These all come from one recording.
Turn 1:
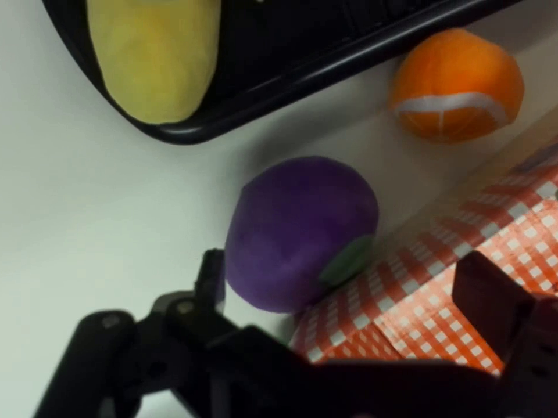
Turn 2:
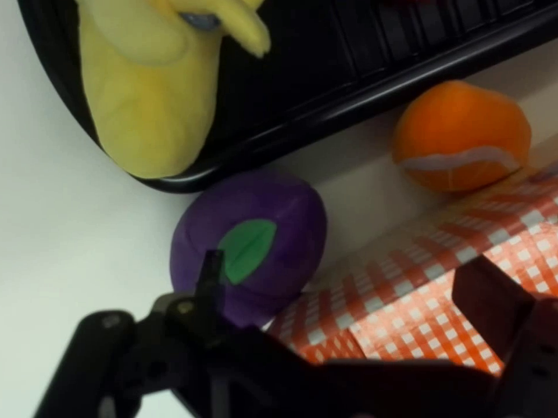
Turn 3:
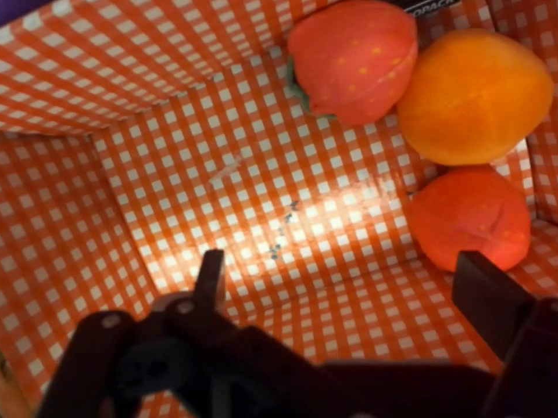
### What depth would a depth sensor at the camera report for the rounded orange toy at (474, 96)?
about 17.2 centimetres

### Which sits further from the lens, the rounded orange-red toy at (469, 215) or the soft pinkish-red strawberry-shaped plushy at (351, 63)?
the rounded orange-red toy

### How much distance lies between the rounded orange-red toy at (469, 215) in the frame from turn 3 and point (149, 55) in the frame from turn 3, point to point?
about 16.1 centimetres

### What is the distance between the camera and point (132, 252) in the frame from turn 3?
about 24.8 centimetres

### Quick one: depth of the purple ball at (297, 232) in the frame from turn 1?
about 18.6 centimetres

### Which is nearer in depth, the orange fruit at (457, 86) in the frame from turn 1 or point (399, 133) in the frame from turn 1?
the orange fruit at (457, 86) in the frame from turn 1

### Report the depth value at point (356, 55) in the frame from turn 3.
about 17.4 centimetres

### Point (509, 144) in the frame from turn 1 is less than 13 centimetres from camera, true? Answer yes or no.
no

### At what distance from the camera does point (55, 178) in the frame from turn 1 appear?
about 24.1 centimetres

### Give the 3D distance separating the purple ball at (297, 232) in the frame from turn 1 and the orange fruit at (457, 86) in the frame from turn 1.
about 8.9 centimetres

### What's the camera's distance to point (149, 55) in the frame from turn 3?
about 16.5 centimetres

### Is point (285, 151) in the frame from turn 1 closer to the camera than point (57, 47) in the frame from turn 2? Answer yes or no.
no

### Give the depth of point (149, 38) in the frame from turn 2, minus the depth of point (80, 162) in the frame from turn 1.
-10.8 centimetres

